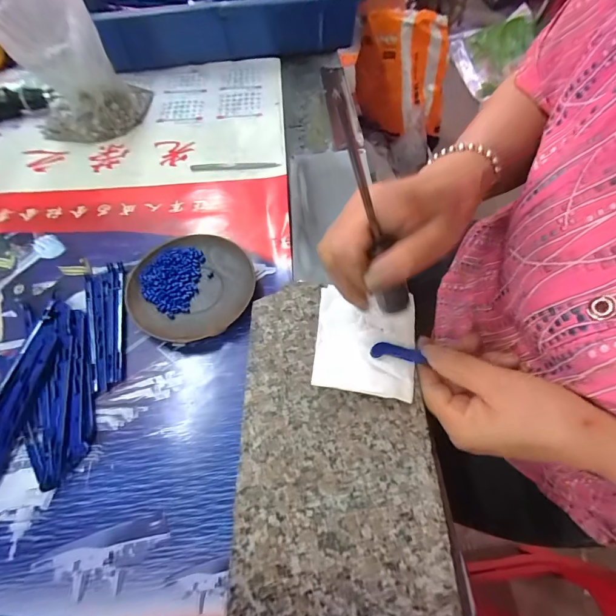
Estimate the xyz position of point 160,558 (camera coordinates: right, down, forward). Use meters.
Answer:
(-0.098, 0.166, 0.233)

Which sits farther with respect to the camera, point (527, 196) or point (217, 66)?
point (217, 66)

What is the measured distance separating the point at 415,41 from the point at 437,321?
1.090 meters

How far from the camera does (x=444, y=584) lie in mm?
205

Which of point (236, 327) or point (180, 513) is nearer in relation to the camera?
point (180, 513)

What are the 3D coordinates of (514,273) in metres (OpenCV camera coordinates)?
(0.156, -0.026, 0.265)

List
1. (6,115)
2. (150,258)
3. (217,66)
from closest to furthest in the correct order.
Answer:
1. (150,258)
2. (6,115)
3. (217,66)

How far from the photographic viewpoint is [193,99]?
0.507 metres

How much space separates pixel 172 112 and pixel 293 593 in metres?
0.558

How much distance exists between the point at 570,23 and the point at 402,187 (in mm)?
192

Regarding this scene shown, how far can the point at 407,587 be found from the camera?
20.4 cm

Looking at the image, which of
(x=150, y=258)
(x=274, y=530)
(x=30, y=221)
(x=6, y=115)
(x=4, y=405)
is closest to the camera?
(x=274, y=530)

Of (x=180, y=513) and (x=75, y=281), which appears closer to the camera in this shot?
(x=180, y=513)

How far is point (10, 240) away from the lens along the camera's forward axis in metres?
0.376

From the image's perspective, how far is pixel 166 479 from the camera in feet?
0.842

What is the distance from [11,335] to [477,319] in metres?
0.429

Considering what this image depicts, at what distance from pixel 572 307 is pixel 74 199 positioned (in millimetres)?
493

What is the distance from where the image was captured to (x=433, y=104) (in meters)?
1.202

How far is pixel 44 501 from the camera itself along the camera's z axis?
251 millimetres

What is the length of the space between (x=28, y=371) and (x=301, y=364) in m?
0.221

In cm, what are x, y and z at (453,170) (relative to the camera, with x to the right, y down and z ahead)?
(10.4, -9.9, 25.1)

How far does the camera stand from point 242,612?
0.199 m

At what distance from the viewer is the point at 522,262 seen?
25.4 centimetres
